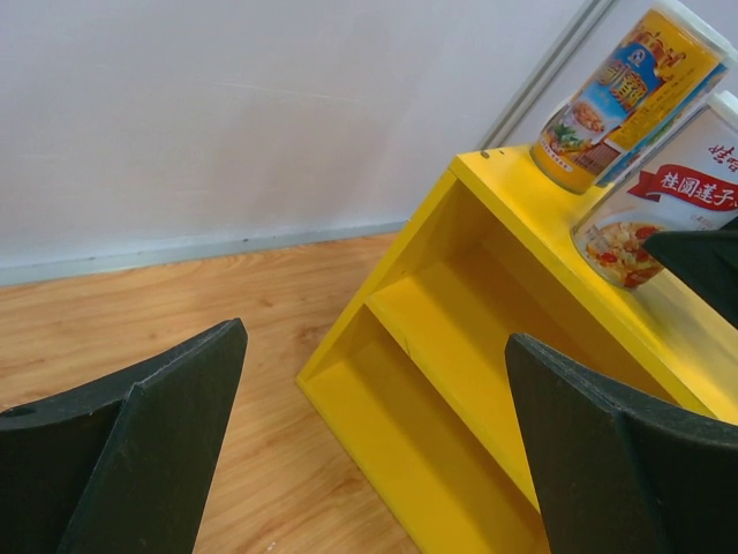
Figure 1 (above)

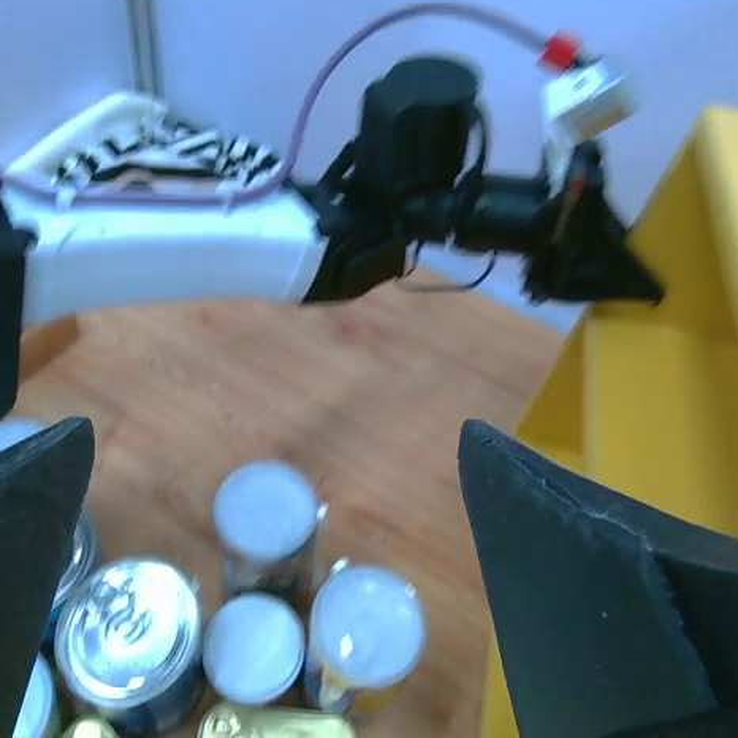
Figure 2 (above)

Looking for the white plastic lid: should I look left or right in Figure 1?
Right.
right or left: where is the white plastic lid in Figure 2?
Left.
